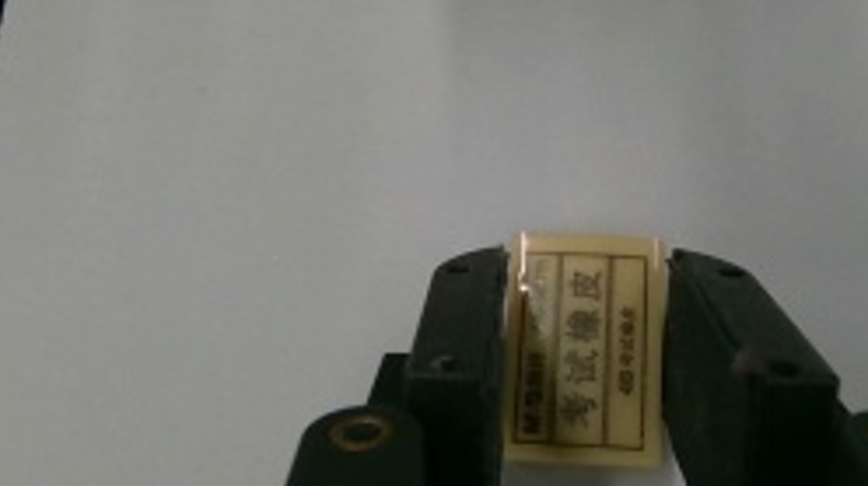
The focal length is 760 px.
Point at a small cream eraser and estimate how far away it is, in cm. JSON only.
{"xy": [586, 298], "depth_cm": 9.5}
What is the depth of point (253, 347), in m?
0.124
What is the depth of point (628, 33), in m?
0.136
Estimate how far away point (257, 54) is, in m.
0.141
